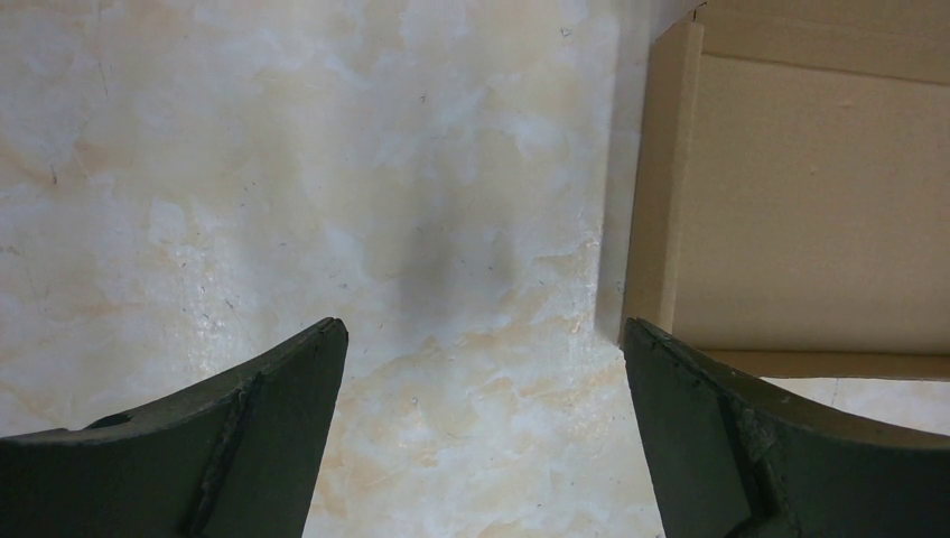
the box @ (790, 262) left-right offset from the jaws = right by 5.6 inches
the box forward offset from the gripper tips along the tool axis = 2.5 inches
